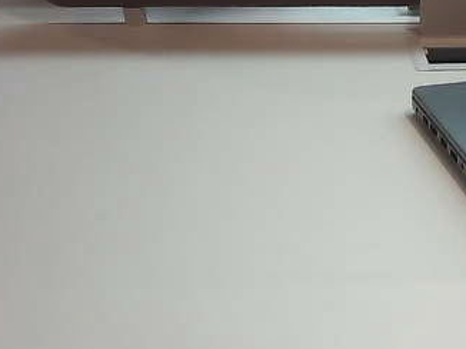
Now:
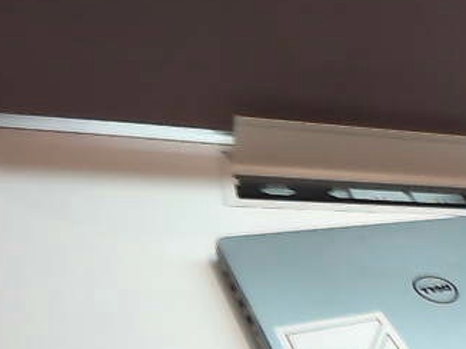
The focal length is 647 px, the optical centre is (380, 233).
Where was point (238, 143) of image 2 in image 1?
[424, 16]
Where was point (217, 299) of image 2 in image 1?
[418, 143]
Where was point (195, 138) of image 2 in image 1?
[380, 19]
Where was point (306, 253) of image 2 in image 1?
out of view
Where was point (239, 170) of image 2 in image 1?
[429, 43]
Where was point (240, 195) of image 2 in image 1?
[433, 61]
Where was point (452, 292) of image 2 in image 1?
out of view
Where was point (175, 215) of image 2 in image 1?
[368, 79]
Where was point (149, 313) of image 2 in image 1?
[352, 155]
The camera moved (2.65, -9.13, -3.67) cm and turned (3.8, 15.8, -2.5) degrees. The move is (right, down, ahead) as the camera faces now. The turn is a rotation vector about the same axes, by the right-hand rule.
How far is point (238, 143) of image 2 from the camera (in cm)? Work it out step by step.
Match in image 1: (424, 16)
Lens distortion: small
Without the rotation = (424, 16) rotated by (-3.8, -15.8, 2.5) degrees = (253, 58)
Disparity in y = 58 − 143 = -85 px
Pixels from centre = 58 − 233 = -175 px
Depth = (focal length × move down − pixels from centre × move ahead) ÷ disparity = (647 × (-9.13) − (-175) × (-3.67)) ÷ (-85) = (-5907.11 − 642.25) ÷ (-85) = -6549.36 ÷ (-85) = 77.1 cm
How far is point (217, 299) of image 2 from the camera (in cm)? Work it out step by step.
Match in image 1: (418, 143)
Lens distortion: small
Without the rotation = (418, 143) rotated by (-3.8, -15.8, 2.5) degrees = (241, 183)
Disparity in y = 183 − 299 = -116 px
Pixels from centre = 183 − 233 = -50 px
Depth = (focal length × move down − pixels from centre × move ahead) ÷ disparity = (647 × (-9.13) − (-50) × (-3.67)) ÷ (-116) = (-5907.11 − 183.5) ÷ (-116) = -6090.61 ÷ (-116) = 52.5 cm
